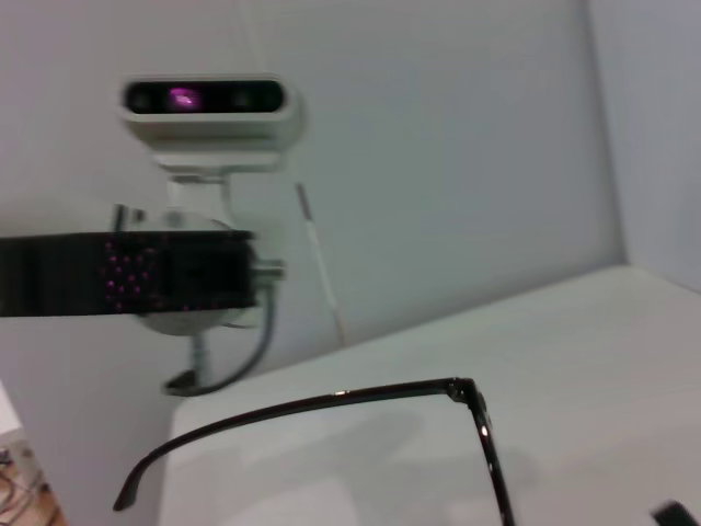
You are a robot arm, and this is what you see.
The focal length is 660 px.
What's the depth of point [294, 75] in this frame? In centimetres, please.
About 72.6 cm.
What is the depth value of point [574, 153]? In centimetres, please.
83.5 cm, roughly.
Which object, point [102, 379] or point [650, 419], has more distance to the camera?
The more distant is point [102, 379].
